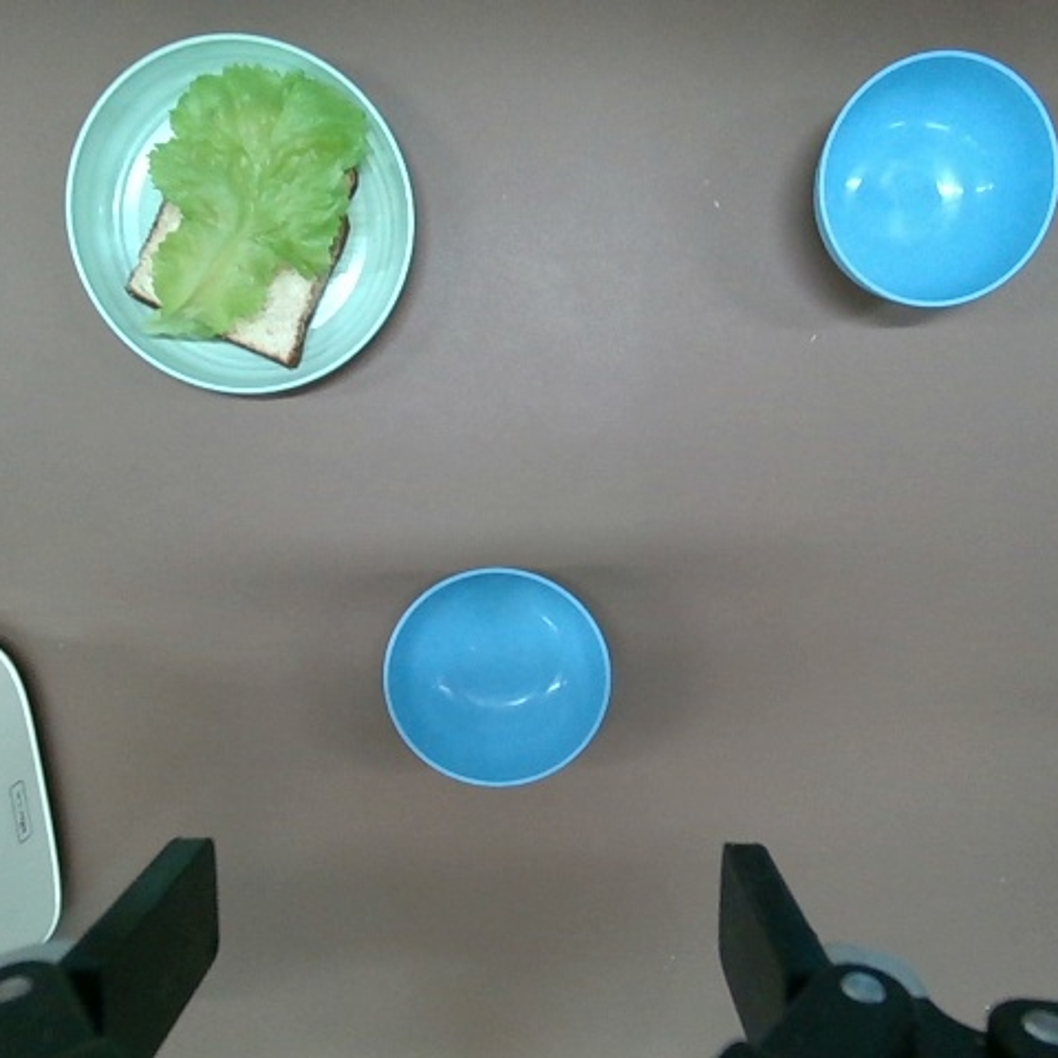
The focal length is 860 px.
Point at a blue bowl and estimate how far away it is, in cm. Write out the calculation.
Position in the image: (940, 164)
Edge pixels: (937, 51), (937, 305)
Span in the image = 305 - 51 = 254 px
True span ≈ 13.6 cm
Depth = focal length × true span / span in the image = 860 × 13.6 / 254 = 46.0 cm
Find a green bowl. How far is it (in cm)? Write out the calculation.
Position in the image: (111, 197)
Edge pixels: (79, 134), (401, 295)
Span in the image = √((401 - 79)² + (295 - 134)²) = 360 px
True span ≈ 20.4 cm
Depth = focal length × true span / span in the image = 860 × 20.4 / 360 = 48.7 cm
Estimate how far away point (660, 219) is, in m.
0.516
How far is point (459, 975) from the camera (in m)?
0.595
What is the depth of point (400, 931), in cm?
58.9
